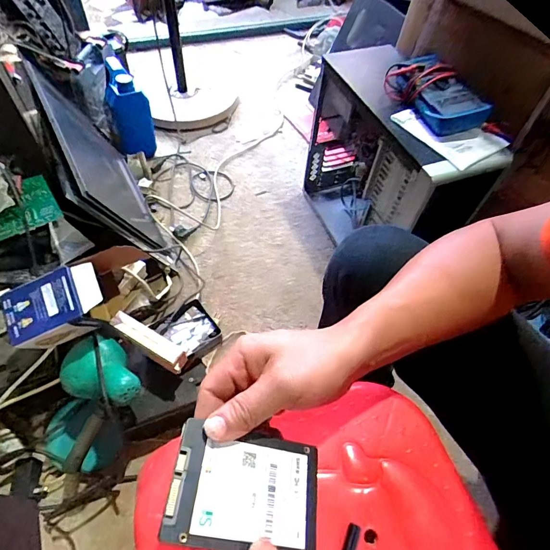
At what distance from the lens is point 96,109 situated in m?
1.077

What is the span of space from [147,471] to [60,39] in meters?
1.145

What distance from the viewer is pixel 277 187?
1079 millimetres

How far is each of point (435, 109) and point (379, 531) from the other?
539 mm

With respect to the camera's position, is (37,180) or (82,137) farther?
(82,137)

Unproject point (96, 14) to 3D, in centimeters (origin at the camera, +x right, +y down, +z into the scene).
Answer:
(-64.5, -94.0, 135.3)

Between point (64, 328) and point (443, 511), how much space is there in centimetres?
52.6

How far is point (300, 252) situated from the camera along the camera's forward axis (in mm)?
974

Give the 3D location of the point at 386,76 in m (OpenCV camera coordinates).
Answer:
(0.181, -0.320, 0.606)

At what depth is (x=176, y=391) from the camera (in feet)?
2.209

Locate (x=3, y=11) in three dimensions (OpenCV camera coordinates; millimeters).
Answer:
(-656, -636, 906)

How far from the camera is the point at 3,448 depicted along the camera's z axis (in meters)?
0.678

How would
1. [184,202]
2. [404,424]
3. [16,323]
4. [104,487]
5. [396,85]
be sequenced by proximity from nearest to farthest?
[404,424] → [16,323] → [396,85] → [104,487] → [184,202]

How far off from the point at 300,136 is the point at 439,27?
62.9 centimetres

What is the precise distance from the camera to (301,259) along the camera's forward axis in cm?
96.4

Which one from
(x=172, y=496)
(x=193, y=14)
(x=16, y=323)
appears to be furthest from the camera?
(x=193, y=14)

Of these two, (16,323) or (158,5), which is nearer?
(16,323)

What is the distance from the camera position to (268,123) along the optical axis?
1.151m

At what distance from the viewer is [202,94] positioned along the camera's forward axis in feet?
3.871

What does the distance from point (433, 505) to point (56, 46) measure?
4.209ft

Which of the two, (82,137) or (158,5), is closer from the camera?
(82,137)

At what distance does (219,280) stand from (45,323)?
1.467ft

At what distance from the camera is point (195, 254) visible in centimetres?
98.8
